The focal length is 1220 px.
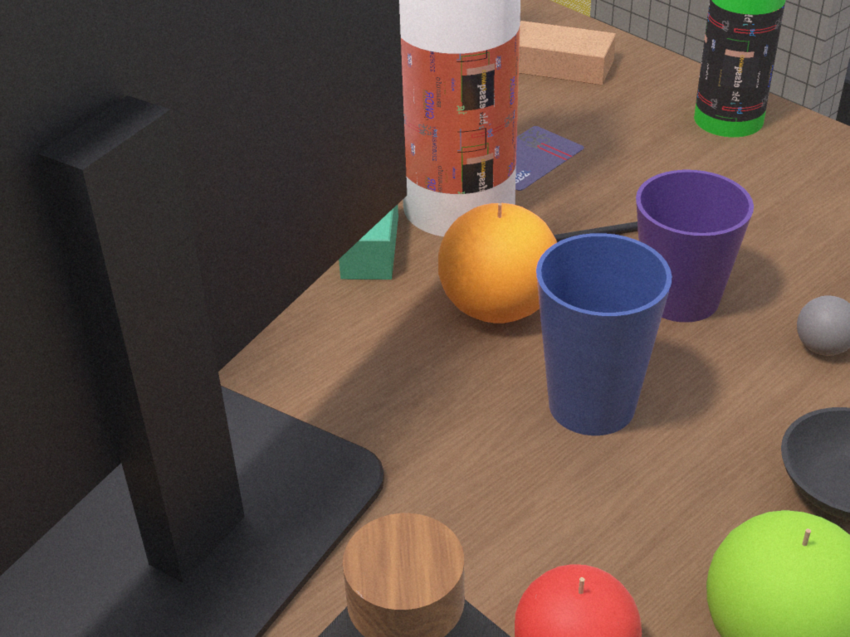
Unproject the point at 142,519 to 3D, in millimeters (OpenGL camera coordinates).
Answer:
(-151, -108, -652)

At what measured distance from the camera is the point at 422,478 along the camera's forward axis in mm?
738

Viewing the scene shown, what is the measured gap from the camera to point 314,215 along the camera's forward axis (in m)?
0.715

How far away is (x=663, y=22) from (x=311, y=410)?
4.846ft

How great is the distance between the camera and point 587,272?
75.5 centimetres

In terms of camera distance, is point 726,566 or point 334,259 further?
point 334,259

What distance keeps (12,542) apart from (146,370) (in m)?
0.102

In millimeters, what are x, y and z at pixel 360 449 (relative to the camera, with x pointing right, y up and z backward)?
(-39, -80, -744)

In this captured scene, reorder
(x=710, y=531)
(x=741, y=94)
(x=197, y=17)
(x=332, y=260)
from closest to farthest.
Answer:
(x=197, y=17) → (x=710, y=531) → (x=332, y=260) → (x=741, y=94)

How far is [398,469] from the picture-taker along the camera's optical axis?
74.4 centimetres

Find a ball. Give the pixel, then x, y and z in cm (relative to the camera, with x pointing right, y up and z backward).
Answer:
[825,325], at (26.0, -0.5, -78.8)

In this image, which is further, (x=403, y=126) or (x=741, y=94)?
(x=741, y=94)

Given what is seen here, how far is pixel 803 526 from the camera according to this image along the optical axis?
605 millimetres

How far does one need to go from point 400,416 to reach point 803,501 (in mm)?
251

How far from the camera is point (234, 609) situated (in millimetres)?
656

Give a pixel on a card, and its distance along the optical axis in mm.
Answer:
(540, 154), 1010 mm

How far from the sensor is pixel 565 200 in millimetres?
960

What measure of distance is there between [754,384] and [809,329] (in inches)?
2.00

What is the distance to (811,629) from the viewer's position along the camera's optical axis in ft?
1.899
